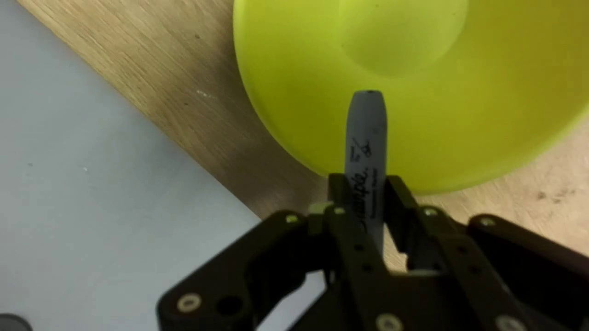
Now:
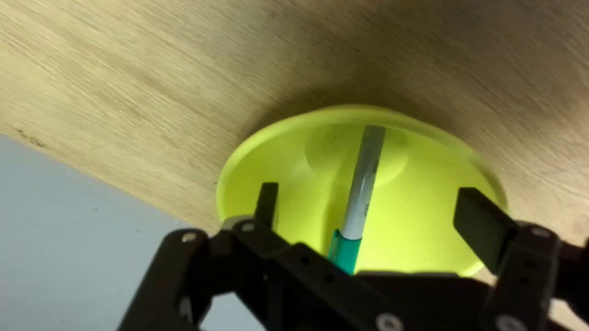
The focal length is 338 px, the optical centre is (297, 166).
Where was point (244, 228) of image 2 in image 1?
on the gripper
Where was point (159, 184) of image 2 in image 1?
[121, 25]
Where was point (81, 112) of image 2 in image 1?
out of view
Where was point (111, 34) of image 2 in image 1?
out of view
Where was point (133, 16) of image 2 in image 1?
out of view
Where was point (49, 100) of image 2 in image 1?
out of view
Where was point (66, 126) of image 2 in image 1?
out of view
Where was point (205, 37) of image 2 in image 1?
out of view
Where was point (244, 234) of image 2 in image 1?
on the gripper
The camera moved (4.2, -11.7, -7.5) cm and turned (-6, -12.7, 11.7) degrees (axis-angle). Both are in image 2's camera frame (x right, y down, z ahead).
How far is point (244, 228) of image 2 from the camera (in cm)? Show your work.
In image 1: it moves with the camera, so can't triangulate
Depth by eye ≈ 11.4 cm
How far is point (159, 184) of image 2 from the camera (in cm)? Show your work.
In image 1: (121, 25)
Lens distortion: small
Without the rotation = (121, 25) rotated by (6, 12.7, -11.7) degrees = (176, 27)
Disparity in y = 27 - 184 = -157 px
Pixels from centre = 27 - 166 = -139 px
Depth = (focal length · move down - pixels from centre · move ahead) / disparity = (338 · (-11.7) - (-139) · (-7.5)) / (-157) = (-3954.6 - 1042.5) / (-157) = -4997.1 / (-157) = 31.8 cm
